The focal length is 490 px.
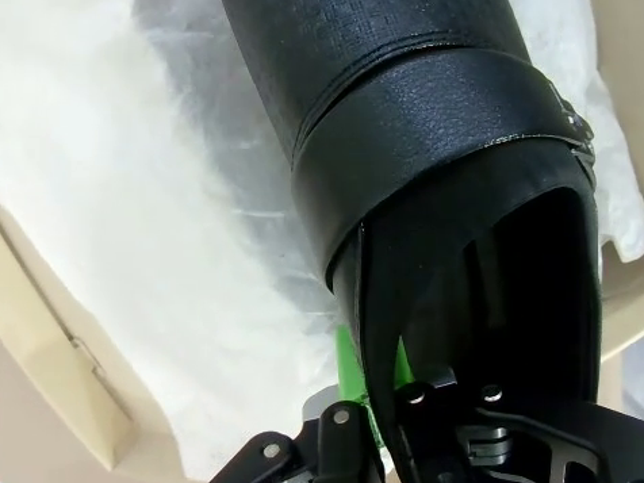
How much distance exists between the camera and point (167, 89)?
0.558 feet

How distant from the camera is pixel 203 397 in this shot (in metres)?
0.26

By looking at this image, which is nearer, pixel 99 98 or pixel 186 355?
pixel 99 98

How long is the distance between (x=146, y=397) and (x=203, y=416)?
0.11 meters

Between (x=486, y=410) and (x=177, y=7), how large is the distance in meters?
0.16

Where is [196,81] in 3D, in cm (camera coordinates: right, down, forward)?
(-4.4, -5.7, 16.6)

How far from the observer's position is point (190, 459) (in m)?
0.28

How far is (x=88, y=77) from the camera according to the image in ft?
0.57

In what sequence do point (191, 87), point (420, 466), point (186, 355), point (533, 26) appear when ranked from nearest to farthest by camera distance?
point (420, 466), point (191, 87), point (533, 26), point (186, 355)

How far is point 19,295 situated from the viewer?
0.960ft

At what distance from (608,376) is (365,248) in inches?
16.78

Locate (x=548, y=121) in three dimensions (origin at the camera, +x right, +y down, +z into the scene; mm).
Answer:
(46, -24, 90)

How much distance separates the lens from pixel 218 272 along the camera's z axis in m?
0.20

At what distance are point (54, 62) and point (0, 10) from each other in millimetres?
34

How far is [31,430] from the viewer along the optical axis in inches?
14.53

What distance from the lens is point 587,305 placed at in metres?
0.11

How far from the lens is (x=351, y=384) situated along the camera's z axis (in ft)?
0.42

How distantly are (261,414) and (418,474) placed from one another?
174mm

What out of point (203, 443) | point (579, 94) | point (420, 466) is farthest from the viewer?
point (203, 443)

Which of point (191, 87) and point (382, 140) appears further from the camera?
point (191, 87)

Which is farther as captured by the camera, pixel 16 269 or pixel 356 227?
pixel 16 269

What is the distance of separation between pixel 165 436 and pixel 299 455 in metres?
0.30

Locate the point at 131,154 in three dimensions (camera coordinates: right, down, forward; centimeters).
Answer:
(-7.7, -3.5, 18.7)
